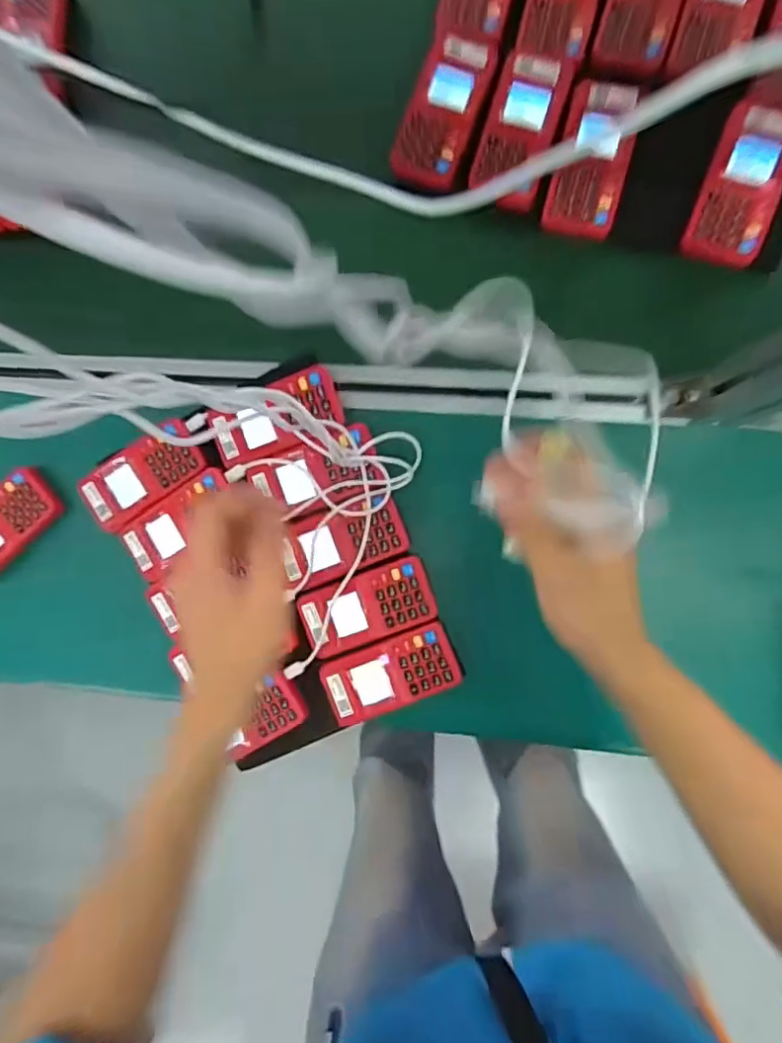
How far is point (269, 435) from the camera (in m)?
0.512
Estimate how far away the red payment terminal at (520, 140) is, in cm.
49.3
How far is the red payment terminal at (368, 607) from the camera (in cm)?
52.7
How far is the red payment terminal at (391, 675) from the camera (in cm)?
52.3
